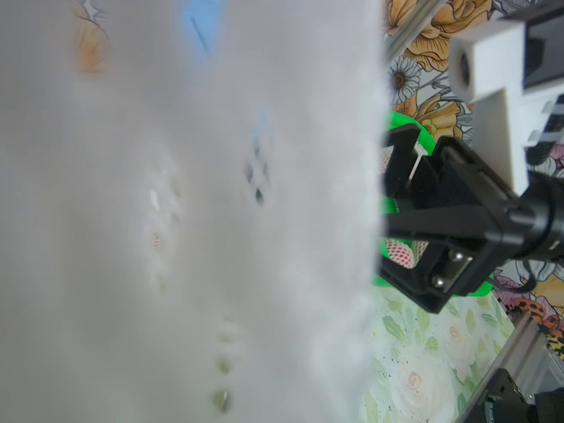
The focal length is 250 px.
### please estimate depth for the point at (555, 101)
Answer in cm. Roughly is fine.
14 centimeters

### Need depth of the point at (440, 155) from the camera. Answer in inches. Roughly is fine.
8 inches

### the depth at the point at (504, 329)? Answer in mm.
590 millimeters

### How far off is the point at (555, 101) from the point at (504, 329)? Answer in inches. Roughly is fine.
25 inches

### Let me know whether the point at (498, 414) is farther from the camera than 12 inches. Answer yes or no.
yes

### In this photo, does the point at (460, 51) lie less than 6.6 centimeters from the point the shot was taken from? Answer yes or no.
no

